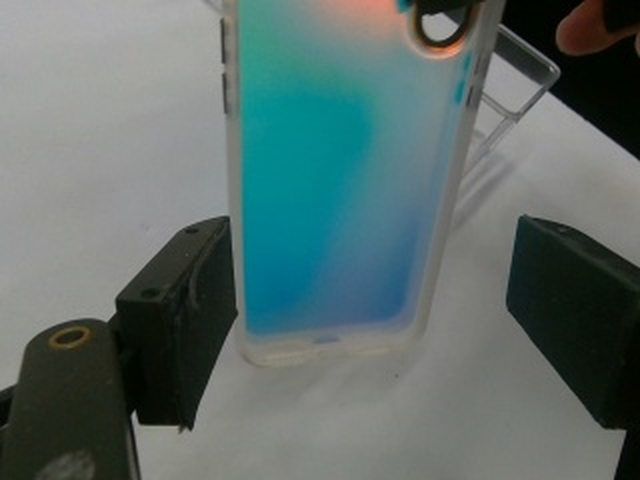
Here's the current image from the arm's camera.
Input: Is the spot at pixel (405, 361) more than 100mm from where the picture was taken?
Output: Yep.
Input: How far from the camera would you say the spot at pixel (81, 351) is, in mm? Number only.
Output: 66
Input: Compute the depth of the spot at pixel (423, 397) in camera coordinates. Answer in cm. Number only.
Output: 20.6
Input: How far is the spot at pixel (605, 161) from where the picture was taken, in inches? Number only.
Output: 15.3
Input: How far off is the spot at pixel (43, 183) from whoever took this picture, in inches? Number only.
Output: 8.1
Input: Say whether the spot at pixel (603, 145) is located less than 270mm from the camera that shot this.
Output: Nope.
